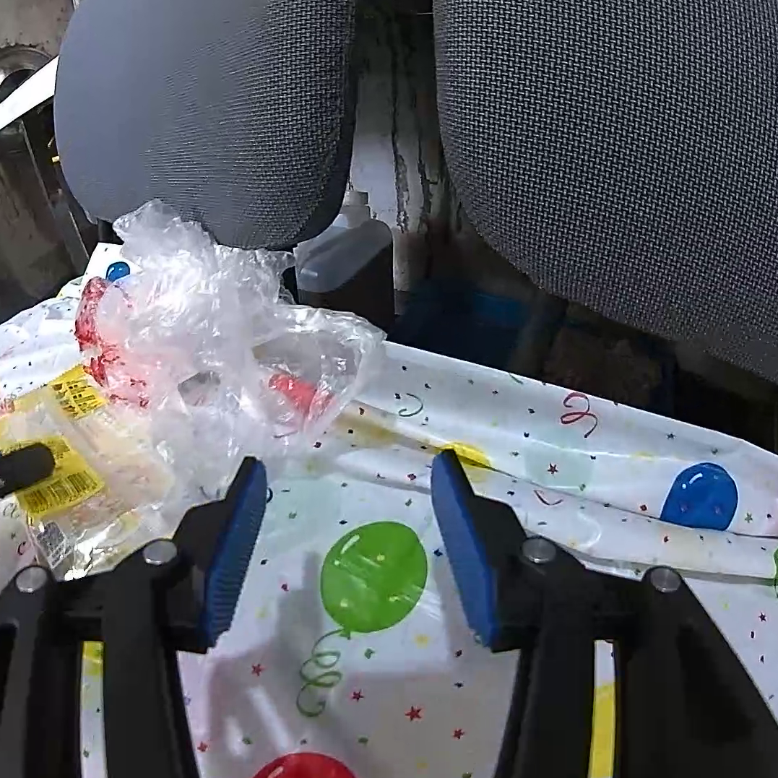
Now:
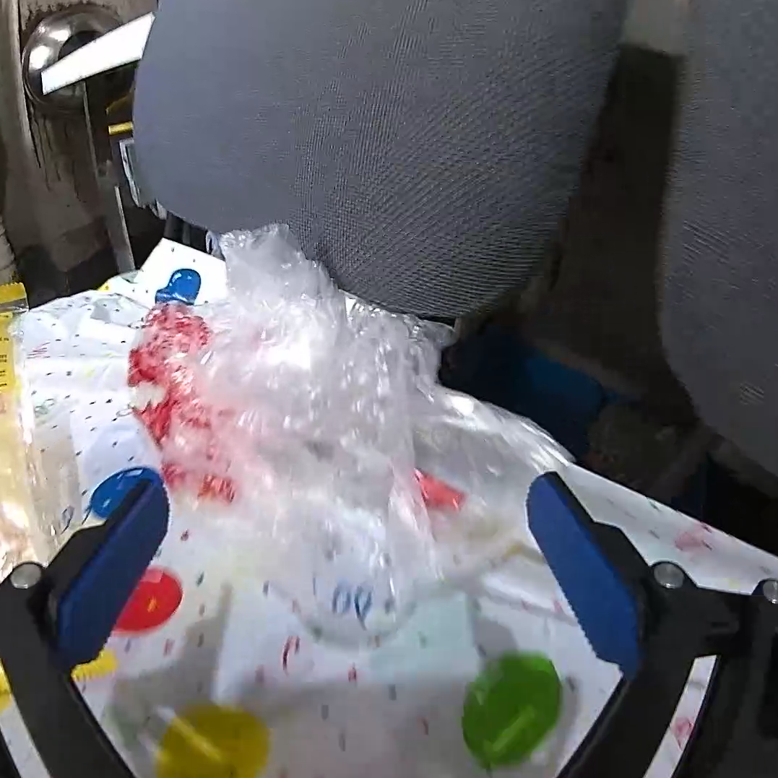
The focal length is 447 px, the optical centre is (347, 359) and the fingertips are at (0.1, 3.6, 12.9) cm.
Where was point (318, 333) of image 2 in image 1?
[192, 278]
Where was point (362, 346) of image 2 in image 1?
[221, 280]
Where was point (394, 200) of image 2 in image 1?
[224, 158]
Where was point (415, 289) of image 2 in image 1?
[254, 226]
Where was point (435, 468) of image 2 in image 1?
[294, 372]
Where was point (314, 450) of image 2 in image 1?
[208, 378]
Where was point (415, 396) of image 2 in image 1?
[259, 311]
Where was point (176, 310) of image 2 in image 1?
[96, 283]
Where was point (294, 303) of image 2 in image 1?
[173, 258]
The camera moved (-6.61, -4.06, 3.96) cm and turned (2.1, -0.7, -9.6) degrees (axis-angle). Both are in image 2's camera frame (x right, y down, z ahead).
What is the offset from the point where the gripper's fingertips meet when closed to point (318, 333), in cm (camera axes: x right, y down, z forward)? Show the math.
In image 1: (192, 278)
Lens distortion: too large to triangulate
Depth ~ 21.1 cm
Right of the camera = (x - centre x) * depth / focal length = (318 - 347) * 21.1 / 447 = -1.4 cm
Down from the camera = (y - centre y) * depth / focal length = (333 - 359) * 21.1 / 447 = -1.2 cm
From the fingertips = (right, down, depth) - fingertips = (-1.4, -1.2, 21.1) - (0.1, 3.6, 12.9) = (-1.5, -4.8, 8.2) cm
Between the fingers? no
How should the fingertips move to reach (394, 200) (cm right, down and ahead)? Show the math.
In image 1: (224, 158)
Lens distortion: too large to triangulate
Depth ~ 18.8 cm
Right of the camera ~ 2.1 cm
Down from the camera ~ -7.0 cm
From the fingertips = (right, down, depth) - fingertips = (2.1, -7.0, 18.8) - (0.1, 3.6, 12.9) = (2.0, -10.6, 5.9) cm
Between the fingers? no
